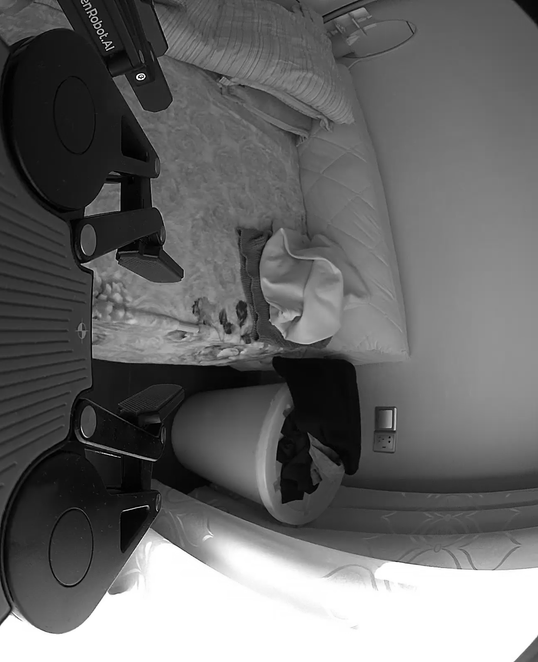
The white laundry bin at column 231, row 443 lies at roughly ninety-two centimetres from the camera.
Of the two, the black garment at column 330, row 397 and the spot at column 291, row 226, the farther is the spot at column 291, row 226.
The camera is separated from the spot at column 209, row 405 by one hundred eleven centimetres.
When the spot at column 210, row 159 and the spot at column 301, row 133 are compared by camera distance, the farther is the spot at column 301, row 133.
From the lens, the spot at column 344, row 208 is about one hundred centimetres away.
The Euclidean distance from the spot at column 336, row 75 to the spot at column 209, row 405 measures one hundred thirty-nine centimetres.
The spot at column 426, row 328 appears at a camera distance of ninety-five centimetres.
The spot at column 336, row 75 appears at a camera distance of eighty-seven centimetres.
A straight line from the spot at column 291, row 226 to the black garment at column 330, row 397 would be fifty-nine centimetres long.
